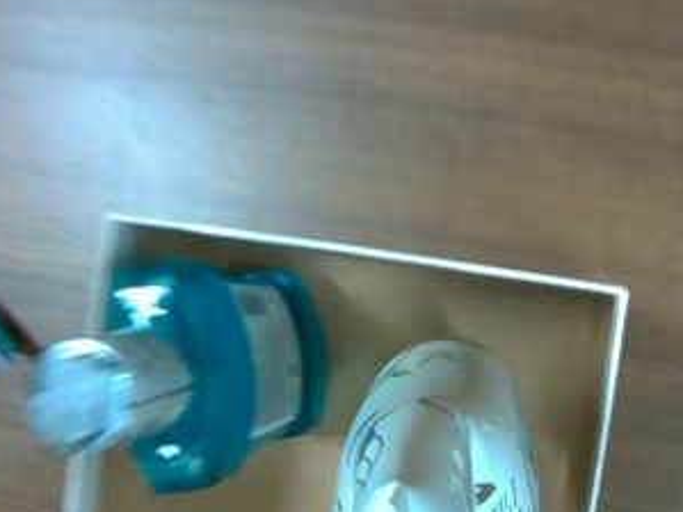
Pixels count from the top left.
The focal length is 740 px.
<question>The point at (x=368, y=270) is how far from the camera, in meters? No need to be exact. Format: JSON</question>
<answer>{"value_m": 0.36}</answer>
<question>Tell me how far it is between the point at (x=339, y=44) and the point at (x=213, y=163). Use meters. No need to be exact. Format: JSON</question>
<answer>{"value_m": 0.08}</answer>
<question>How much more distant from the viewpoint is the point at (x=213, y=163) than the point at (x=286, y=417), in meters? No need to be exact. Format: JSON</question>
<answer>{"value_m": 0.08}</answer>
